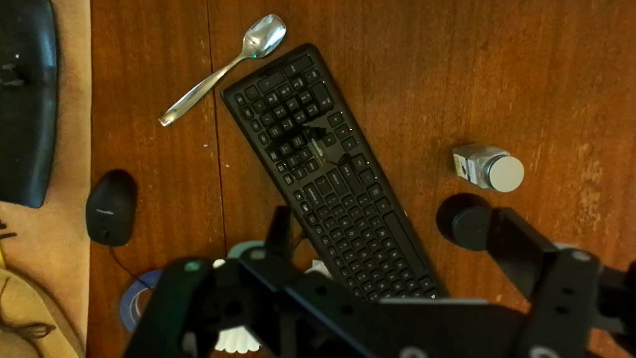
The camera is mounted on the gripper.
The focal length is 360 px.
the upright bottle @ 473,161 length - 9 cm
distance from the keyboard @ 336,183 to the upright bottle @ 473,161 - 18 cm
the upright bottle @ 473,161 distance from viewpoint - 45 cm
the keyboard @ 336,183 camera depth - 50 cm
